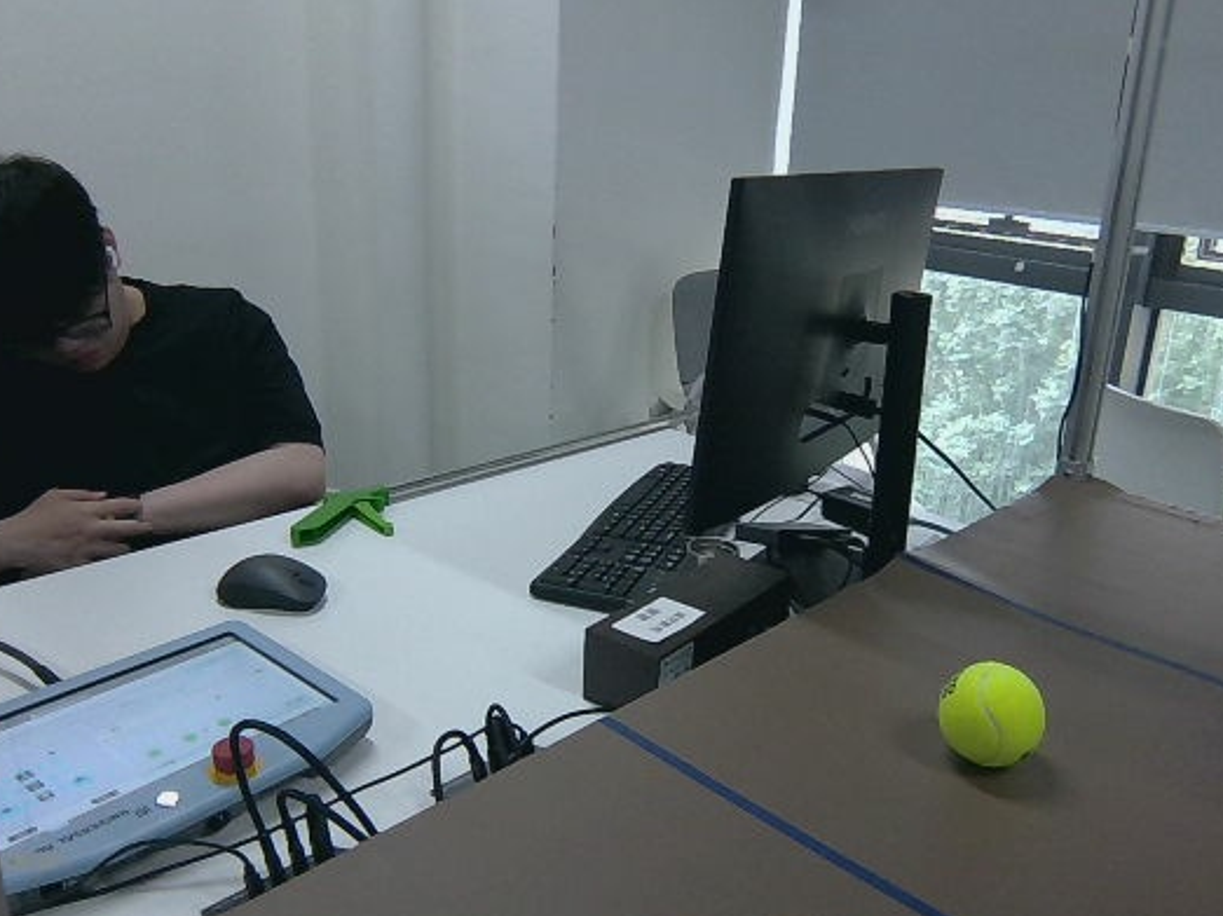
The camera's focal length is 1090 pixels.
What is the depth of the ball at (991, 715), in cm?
68.9
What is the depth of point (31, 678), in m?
0.929
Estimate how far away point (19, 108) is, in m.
2.064
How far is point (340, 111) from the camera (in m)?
2.473
